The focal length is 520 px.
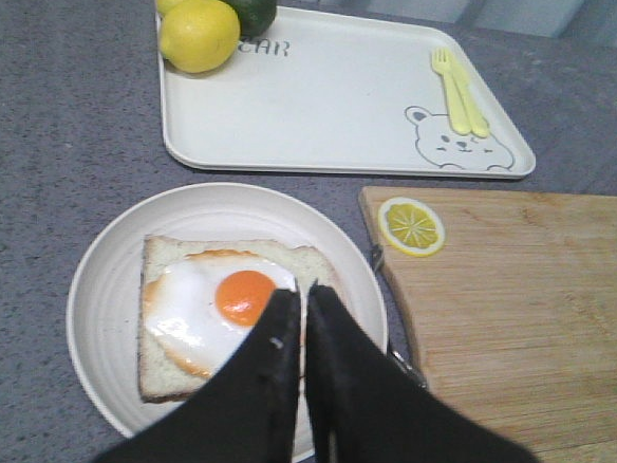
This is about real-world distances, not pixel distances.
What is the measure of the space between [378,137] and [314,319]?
1.427 ft

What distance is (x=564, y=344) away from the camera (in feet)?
1.307

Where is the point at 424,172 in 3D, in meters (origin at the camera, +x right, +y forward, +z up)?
(0.109, 0.491, 0.055)

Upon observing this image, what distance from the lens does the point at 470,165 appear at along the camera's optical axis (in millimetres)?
527

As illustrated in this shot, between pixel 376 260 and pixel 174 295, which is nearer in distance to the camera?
pixel 174 295

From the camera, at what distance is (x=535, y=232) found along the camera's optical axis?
46.9cm

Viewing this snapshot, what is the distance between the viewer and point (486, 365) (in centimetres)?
36.6

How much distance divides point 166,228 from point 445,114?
349 mm

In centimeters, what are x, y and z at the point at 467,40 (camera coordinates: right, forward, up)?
(22.1, 71.8, 26.5)

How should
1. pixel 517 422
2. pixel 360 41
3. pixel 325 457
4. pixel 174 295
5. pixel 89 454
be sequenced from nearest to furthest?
pixel 325 457, pixel 89 454, pixel 174 295, pixel 517 422, pixel 360 41

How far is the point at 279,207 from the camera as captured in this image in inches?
15.55

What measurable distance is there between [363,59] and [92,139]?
0.326m

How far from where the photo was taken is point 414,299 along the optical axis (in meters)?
0.383

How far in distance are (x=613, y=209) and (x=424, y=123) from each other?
204 mm

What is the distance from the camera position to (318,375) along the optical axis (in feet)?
0.312

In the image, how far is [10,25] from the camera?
1.536 ft

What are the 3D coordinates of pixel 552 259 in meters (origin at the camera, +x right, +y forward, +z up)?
(0.208, 0.454, -0.023)

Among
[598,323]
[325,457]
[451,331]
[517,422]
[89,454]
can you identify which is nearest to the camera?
[325,457]

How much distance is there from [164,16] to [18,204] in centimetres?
24.7

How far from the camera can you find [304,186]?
44.6 centimetres

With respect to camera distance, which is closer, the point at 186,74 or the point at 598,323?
the point at 598,323

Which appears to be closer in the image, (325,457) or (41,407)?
(325,457)

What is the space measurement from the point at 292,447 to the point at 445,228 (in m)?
0.395
